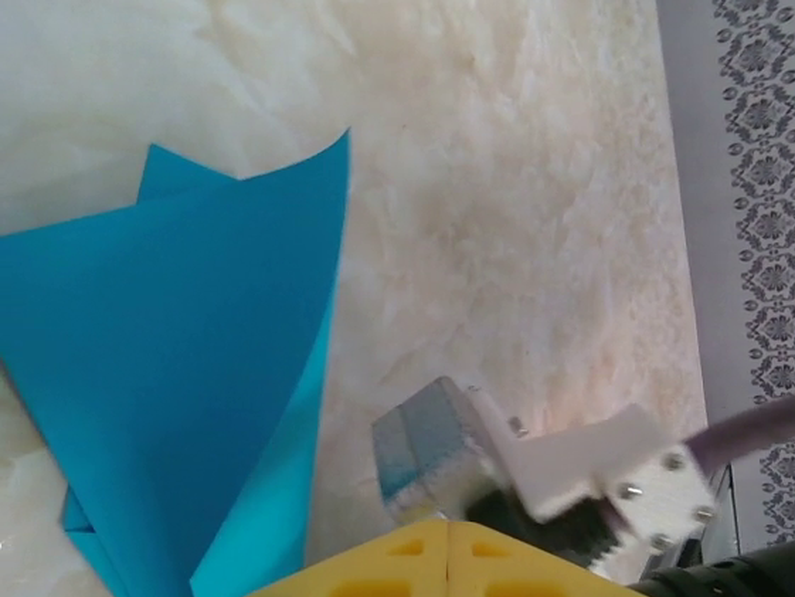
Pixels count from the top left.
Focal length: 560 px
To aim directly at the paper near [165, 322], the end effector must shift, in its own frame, up.
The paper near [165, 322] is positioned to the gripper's left.
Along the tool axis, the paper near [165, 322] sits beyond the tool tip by 1.8 in.
